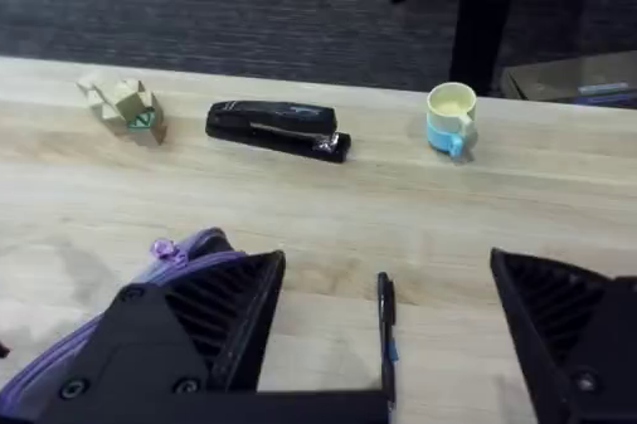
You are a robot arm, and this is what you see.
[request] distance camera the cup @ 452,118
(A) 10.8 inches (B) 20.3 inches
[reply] (B) 20.3 inches
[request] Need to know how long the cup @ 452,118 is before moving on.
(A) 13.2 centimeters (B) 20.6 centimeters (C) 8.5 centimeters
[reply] (C) 8.5 centimeters
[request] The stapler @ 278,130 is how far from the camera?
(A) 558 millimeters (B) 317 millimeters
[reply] (A) 558 millimeters
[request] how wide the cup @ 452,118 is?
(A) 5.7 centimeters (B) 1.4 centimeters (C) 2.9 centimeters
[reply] (A) 5.7 centimeters
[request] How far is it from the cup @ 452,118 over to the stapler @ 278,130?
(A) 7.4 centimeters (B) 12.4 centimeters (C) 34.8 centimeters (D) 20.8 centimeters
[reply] (D) 20.8 centimeters
